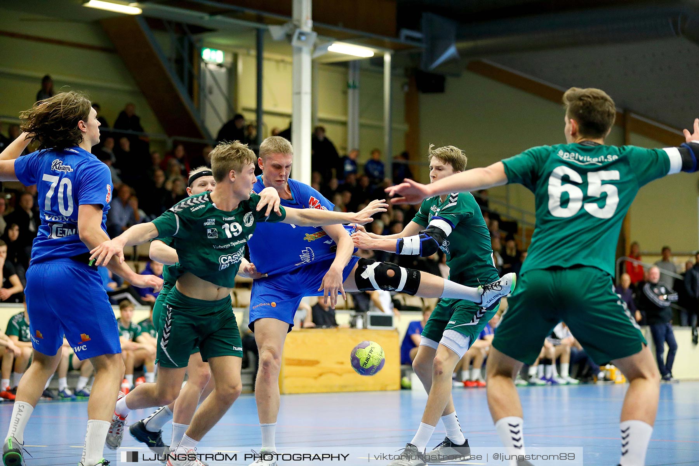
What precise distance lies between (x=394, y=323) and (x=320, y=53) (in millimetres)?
5635

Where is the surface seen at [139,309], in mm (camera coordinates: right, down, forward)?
(-3339, 1222, 12727)

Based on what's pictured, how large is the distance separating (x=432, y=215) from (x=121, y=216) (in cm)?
982

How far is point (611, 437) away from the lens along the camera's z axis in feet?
23.7

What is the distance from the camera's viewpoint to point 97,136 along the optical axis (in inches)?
201

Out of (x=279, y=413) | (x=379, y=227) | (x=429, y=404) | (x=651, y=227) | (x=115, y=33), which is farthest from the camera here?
(x=651, y=227)

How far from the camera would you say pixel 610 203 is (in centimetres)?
395

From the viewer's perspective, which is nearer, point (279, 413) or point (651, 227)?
point (279, 413)

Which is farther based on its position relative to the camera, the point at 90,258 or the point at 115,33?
the point at 115,33

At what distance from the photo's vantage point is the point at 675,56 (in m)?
23.0

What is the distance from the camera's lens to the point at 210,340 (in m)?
5.21

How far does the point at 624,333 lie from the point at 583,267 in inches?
14.4

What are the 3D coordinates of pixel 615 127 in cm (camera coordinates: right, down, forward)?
(882, -351, 2645)

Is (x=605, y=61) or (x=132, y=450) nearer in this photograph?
(x=132, y=450)

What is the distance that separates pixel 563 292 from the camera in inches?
151

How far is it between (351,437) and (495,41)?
16.6 metres

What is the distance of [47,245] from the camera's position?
4.83 meters

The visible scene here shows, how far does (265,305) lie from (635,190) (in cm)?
271

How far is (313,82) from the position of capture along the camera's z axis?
2430 cm

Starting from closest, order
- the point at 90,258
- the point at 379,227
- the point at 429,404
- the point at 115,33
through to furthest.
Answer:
the point at 90,258
the point at 429,404
the point at 379,227
the point at 115,33

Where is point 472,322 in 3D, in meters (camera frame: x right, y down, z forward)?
(0.90, 0.66, 5.87)

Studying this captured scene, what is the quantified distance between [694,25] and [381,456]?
1550cm

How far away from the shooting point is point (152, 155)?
17.4m
